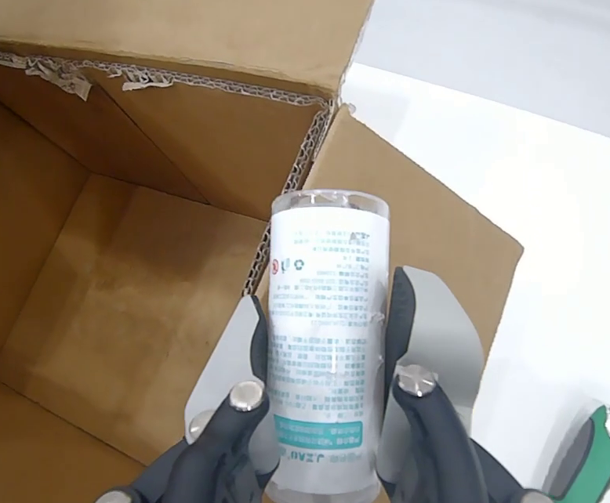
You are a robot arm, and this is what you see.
What is the depth value of the white bottle at (322, 259)? Answer in centimeters. Digits only.
10.1
What is the depth value of the surface at (310, 214)? Answer in centimeters. Digits only.
10.3
What is the depth value of the surface at (255, 237)? Answer in centimeters. Digits only.
32.5
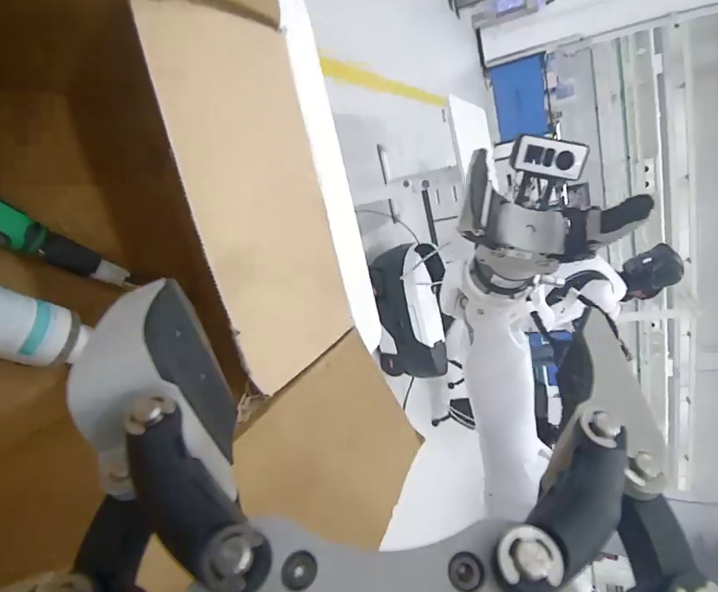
What is the depth value of the surface at (611, 21)? Answer in centimeters. Digits only.
418.2
What is the depth value of the surface at (424, 487)? Answer in centimeters. Digits only.
259.2
What is the depth value of the surface at (346, 283)? Answer in centimeters. Digits only.
66.6
